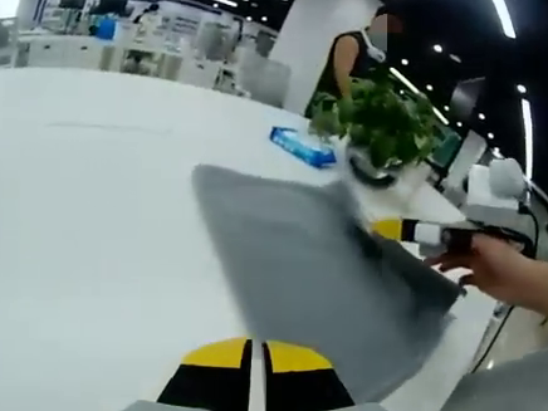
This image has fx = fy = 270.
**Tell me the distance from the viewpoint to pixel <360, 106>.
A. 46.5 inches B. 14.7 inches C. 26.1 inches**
C

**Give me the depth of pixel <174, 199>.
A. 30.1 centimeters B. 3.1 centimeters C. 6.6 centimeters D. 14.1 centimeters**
A

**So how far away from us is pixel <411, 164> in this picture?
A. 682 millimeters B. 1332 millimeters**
A

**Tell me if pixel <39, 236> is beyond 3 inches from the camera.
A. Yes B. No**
A

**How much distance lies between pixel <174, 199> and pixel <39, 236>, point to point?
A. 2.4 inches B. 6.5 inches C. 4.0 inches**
B

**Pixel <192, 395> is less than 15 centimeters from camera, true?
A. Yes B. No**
A

